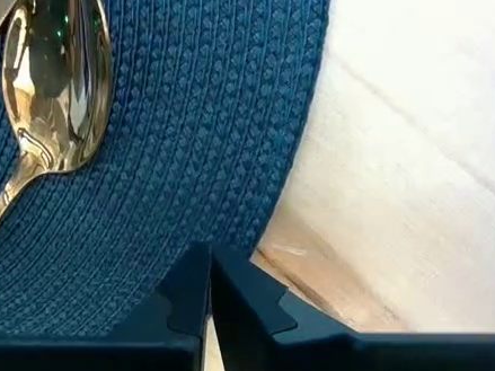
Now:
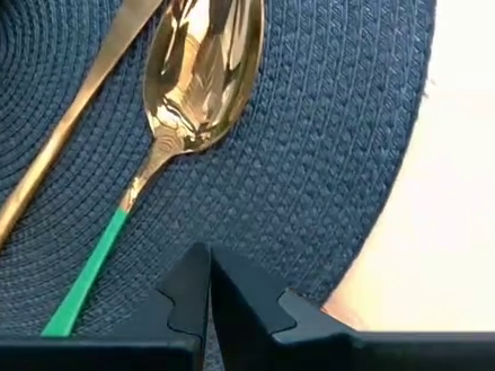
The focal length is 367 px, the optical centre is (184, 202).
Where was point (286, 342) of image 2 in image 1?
on the gripper
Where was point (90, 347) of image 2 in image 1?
on the gripper
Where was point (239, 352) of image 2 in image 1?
on the gripper
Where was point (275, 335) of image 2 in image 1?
on the gripper
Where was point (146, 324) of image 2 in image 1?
on the gripper
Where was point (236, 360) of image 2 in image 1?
on the gripper
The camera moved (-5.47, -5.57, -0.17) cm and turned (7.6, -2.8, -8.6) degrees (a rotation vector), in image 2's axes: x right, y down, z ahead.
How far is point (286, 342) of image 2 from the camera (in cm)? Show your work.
Same point in image 1: it moves with the camera, so can't triangulate
Depth by eye ≈ 5.5 cm
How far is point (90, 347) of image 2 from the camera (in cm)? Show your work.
Same point in image 1: it moves with the camera, so can't triangulate
Depth by eye ≈ 3.4 cm
